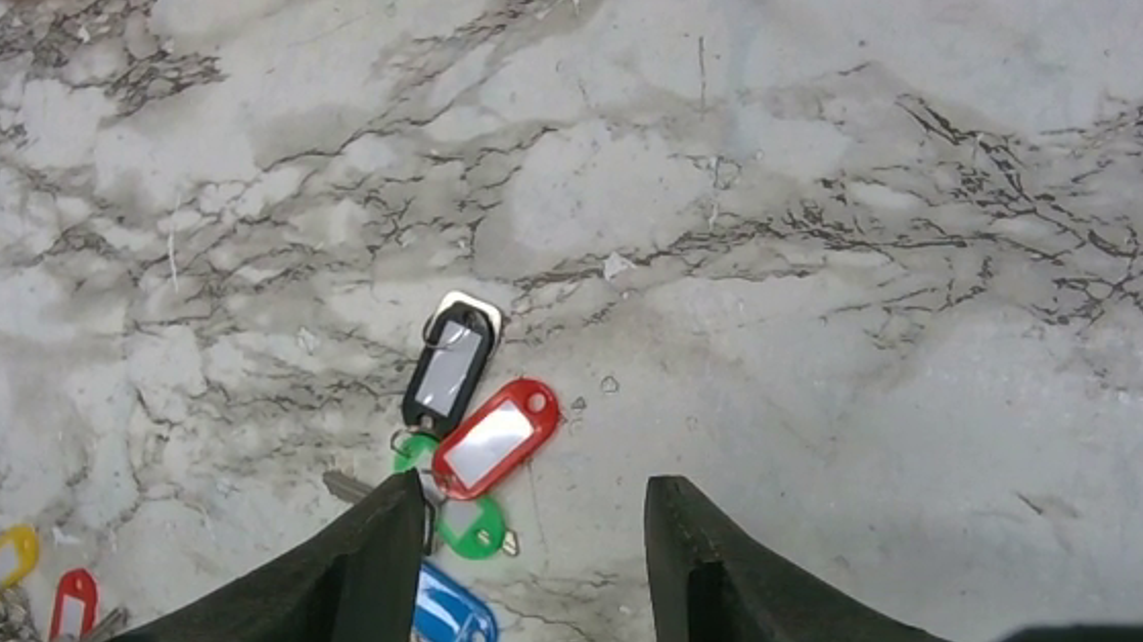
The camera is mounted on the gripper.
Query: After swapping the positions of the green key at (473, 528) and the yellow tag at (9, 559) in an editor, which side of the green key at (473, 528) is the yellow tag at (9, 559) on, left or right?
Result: Right
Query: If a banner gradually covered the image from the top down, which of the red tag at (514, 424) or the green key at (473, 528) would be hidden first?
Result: The red tag
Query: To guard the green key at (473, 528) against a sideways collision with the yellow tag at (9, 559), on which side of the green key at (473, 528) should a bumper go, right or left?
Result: Left
